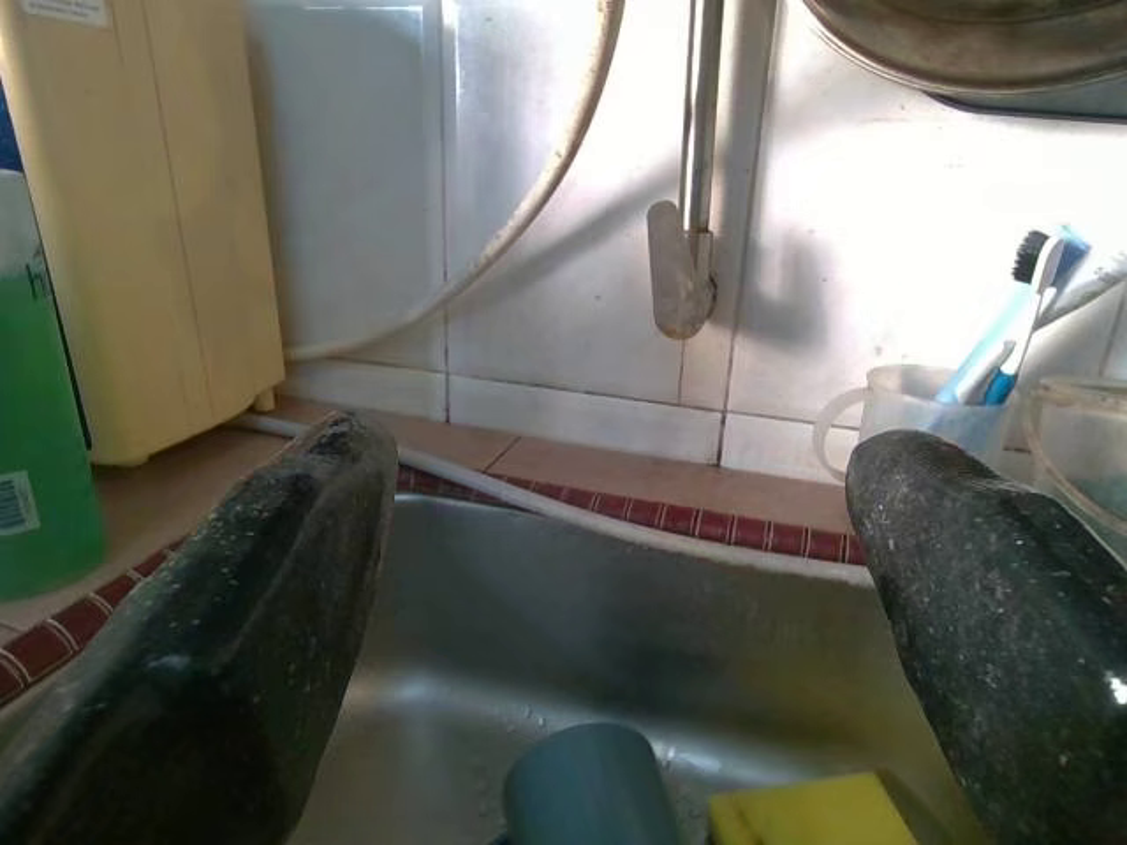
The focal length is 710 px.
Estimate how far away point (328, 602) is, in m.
0.073
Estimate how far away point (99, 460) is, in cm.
36.3
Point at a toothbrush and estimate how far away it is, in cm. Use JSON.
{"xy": [1022, 335], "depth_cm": 30.9}
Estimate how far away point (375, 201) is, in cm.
46.5
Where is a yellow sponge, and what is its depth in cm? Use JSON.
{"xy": [812, 810], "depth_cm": 35.9}
